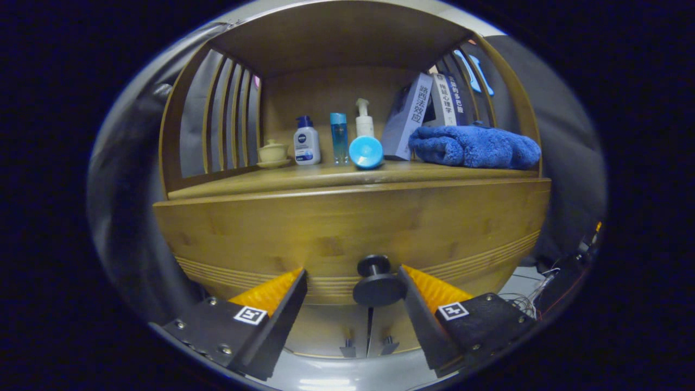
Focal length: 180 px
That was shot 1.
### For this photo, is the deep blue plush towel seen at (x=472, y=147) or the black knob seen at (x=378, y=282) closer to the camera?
The black knob

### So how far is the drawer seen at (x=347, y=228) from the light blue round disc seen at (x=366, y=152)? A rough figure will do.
78 mm

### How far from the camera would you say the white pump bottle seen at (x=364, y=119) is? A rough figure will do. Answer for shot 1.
397 mm

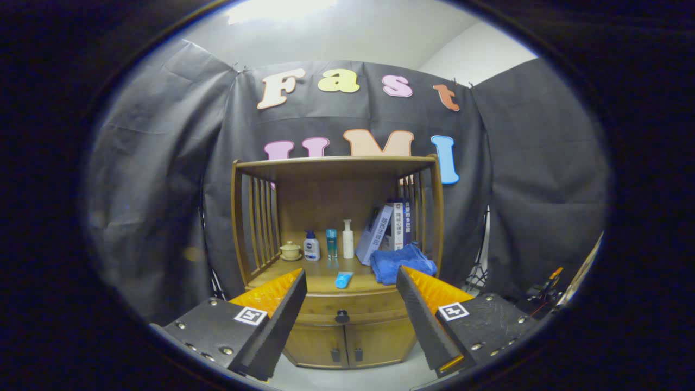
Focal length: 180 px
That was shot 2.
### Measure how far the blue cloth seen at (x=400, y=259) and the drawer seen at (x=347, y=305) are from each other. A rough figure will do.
219 mm

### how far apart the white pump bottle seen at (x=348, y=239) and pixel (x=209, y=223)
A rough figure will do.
652 mm

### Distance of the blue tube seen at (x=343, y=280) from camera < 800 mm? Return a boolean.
True

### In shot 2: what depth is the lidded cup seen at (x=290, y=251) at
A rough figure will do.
642 mm

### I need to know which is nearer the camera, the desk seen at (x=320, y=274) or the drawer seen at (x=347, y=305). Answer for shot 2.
The drawer

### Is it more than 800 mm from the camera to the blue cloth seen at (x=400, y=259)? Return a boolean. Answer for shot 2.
False

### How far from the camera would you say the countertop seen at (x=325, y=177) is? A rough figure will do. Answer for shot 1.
144 mm

